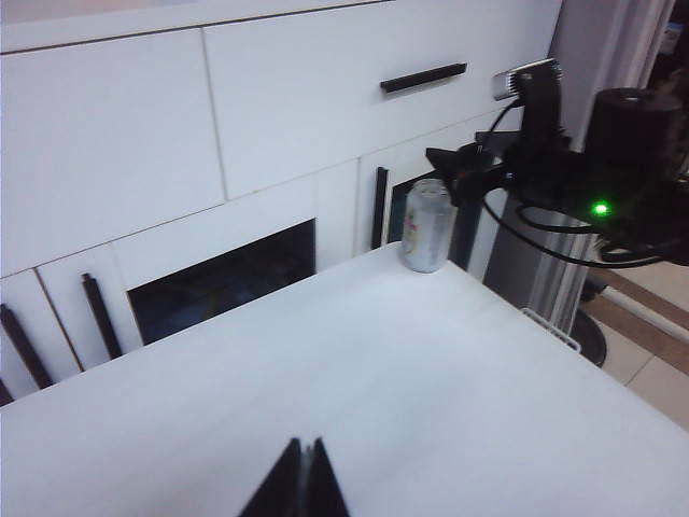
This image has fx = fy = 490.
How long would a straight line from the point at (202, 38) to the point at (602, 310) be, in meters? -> Roughly 1.669m in a straight line.
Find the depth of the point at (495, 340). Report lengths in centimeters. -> About 57.3cm.
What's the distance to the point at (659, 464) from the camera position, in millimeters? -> 459mm or so.
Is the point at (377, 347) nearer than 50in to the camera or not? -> Yes
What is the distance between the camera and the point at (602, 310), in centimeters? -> The point at (602, 310) sits about 172.3cm away.
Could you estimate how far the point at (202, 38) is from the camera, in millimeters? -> About 452mm.
